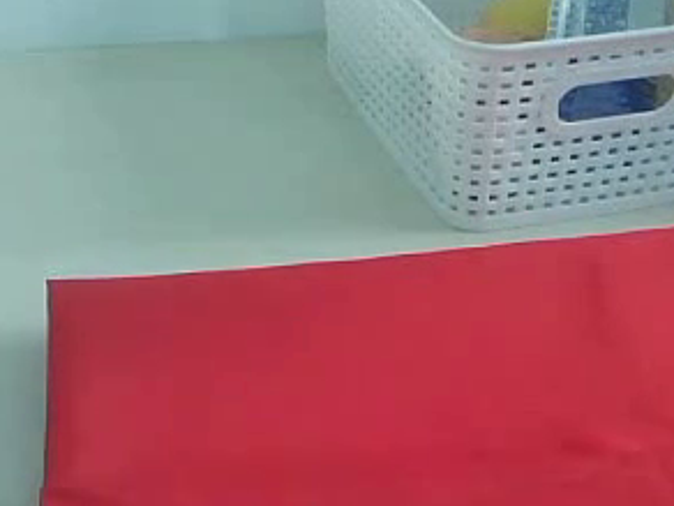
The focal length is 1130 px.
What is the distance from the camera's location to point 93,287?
1.343ft

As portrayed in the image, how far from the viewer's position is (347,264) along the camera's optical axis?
43.4 centimetres

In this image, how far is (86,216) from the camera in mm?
505

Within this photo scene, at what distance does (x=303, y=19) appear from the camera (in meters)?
0.679

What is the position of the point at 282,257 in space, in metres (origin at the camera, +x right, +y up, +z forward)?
(-0.023, -0.002, 0.480)

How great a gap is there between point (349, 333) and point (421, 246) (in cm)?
9.7

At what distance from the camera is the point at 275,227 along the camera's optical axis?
0.501 m

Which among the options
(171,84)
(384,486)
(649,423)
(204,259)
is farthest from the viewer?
(171,84)

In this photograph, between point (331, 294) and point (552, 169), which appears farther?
point (552, 169)

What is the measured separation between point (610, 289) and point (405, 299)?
0.260ft

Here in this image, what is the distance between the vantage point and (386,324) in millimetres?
412

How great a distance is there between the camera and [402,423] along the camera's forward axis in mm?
379

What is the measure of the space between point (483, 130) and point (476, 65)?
0.100 ft

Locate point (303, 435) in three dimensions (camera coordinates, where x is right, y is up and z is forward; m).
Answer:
(-0.011, -0.060, 0.370)

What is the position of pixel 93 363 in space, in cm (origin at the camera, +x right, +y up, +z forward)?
(-8.3, -3.8, 38.1)

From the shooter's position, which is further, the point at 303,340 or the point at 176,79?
the point at 176,79

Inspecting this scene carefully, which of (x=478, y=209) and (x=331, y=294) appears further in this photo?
(x=478, y=209)

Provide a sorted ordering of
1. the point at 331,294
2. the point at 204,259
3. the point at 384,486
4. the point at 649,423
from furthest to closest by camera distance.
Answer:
the point at 204,259, the point at 331,294, the point at 649,423, the point at 384,486

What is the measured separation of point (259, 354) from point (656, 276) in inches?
6.28

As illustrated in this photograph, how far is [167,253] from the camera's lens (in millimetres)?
481

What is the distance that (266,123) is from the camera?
58.5 centimetres

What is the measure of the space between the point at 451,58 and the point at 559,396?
14.7cm

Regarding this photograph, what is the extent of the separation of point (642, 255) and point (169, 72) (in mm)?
300
